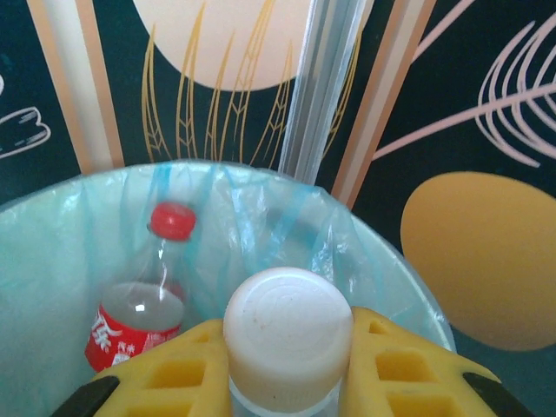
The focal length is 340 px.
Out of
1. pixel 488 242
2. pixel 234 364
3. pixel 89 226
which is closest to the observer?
pixel 234 364

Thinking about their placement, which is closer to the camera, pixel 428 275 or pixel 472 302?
pixel 472 302

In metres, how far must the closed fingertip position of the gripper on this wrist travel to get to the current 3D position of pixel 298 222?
0.151

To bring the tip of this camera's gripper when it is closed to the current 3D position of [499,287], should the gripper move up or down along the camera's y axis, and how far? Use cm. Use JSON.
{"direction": "down", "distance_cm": 3.5}

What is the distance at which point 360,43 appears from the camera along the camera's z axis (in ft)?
1.197

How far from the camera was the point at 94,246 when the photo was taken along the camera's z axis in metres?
0.229

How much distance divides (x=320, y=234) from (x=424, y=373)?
0.170 m

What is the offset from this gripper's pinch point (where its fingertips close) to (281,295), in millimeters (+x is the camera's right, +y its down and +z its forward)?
(-1, -14, -8)

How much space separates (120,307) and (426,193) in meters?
0.299

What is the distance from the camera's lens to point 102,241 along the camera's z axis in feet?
0.754

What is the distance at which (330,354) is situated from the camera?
71 mm

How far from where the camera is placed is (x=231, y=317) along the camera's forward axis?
80 millimetres

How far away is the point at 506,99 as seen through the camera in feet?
0.873

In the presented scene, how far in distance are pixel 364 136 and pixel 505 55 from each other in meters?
0.162

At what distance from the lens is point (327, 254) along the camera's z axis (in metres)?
0.230

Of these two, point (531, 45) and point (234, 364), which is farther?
point (531, 45)

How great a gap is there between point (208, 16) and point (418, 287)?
0.955ft

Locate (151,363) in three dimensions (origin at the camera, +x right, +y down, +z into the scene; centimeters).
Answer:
(-2.5, 3.0, 6.7)

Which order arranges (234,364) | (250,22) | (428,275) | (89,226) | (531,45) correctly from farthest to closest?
(428,275) > (250,22) > (531,45) > (89,226) > (234,364)

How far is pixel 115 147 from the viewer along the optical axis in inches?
13.80

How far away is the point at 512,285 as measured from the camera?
30.2 centimetres

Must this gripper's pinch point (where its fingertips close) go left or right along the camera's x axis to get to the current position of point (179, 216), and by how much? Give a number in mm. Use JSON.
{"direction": "left", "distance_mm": 70}

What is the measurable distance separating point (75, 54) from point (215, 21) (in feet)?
0.413

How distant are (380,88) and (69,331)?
0.359 metres

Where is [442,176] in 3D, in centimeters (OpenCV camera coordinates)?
(16.0, -3.4, 33.1)

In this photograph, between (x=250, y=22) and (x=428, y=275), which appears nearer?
(x=250, y=22)

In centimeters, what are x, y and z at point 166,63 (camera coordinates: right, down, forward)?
(-10.5, -14.0, 32.3)
